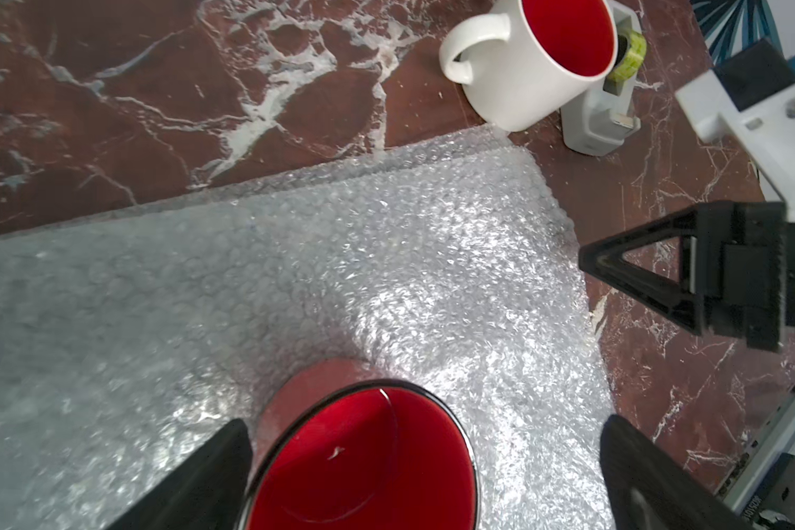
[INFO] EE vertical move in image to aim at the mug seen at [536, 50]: Up
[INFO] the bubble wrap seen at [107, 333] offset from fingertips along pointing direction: 2.8in
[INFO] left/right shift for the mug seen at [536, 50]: 2.7in right
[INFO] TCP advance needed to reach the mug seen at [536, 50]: 6.9in
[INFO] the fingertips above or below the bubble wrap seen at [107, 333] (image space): Below
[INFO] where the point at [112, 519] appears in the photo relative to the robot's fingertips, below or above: Below
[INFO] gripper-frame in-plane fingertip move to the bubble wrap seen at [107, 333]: 6.1in left; 1.3in down
